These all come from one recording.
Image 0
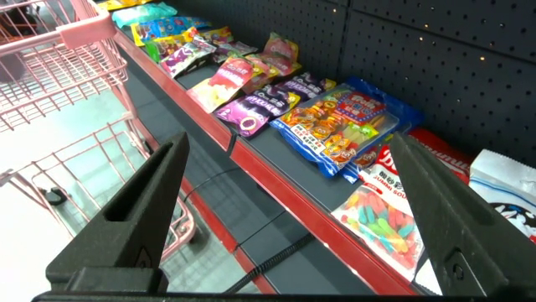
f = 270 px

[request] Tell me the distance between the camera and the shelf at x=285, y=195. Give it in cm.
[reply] 46.3
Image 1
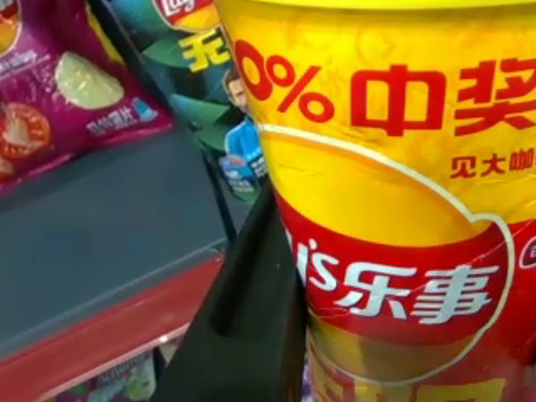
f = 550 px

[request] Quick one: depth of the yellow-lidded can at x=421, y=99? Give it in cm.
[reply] 5.9
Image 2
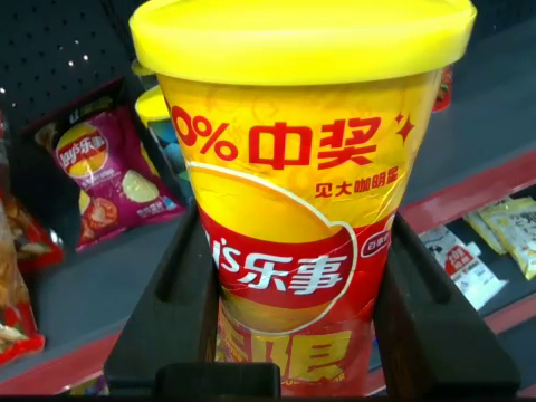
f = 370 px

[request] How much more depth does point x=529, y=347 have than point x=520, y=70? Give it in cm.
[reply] 45.3
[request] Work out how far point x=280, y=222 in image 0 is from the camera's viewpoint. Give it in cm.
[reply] 87.3
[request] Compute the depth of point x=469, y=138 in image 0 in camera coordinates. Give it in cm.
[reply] 49.6
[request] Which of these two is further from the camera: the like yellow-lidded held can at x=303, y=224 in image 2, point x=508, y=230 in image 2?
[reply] point x=508, y=230 in image 2
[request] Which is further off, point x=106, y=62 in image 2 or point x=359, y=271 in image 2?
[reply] point x=106, y=62 in image 2
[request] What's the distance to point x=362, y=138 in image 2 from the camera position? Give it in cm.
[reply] 6.2
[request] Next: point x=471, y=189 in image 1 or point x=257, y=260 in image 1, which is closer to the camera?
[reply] point x=471, y=189 in image 1
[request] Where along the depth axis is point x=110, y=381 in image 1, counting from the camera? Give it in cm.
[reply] 86.7
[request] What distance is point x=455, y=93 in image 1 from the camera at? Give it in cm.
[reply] 5.8
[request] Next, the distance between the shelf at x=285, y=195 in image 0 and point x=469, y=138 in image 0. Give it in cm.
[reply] 34.8
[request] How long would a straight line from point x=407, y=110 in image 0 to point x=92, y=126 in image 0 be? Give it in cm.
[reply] 146.5
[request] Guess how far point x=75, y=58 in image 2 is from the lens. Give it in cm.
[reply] 52.7
